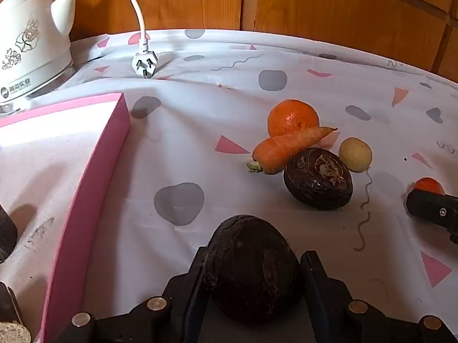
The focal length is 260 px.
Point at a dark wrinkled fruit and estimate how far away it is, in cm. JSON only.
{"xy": [251, 267], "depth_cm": 9.7}
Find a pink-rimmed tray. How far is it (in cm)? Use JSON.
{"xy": [46, 161], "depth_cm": 15.6}
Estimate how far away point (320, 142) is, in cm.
20.9
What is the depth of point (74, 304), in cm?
8.6
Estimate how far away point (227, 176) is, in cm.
16.4
